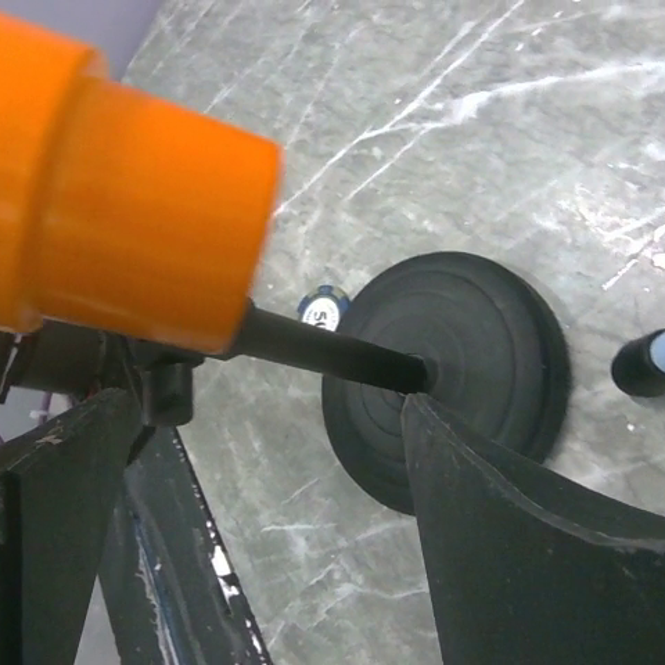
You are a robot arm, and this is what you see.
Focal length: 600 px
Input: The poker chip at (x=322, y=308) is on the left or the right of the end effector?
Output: right
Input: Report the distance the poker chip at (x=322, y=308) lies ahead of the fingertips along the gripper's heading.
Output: 13.7cm
